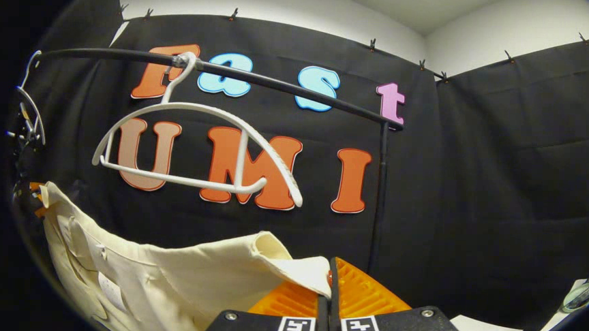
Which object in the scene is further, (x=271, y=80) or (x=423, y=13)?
(x=423, y=13)

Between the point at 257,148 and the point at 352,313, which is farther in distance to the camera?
the point at 257,148

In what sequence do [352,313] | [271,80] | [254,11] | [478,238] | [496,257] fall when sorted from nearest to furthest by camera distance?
[352,313] < [271,80] < [496,257] < [478,238] < [254,11]

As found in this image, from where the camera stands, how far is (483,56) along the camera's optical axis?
3.436 feet

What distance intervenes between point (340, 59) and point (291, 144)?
556 millimetres

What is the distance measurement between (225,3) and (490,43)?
2.231 m

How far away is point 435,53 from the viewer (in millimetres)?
1581

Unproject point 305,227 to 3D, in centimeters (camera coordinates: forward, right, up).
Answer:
(84.9, 3.7, -28.5)

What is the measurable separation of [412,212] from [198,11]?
7.100 ft

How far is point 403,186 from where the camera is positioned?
0.987m

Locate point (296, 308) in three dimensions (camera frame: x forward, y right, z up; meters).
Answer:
(0.086, -0.002, -0.079)

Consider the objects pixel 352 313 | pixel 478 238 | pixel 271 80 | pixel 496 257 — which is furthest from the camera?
pixel 478 238

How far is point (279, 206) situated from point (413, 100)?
37.80 inches

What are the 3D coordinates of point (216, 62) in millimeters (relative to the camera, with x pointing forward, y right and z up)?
(830, -363, 504)

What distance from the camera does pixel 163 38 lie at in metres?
0.778

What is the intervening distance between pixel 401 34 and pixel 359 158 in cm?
185.1

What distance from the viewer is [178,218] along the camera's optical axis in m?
0.757

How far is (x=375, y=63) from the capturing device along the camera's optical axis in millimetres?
1004

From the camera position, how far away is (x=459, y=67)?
1.312 m

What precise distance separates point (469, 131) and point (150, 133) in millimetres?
1587

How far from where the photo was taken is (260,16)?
4.362ft

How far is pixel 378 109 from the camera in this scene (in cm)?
98.6

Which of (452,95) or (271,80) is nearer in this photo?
(271,80)
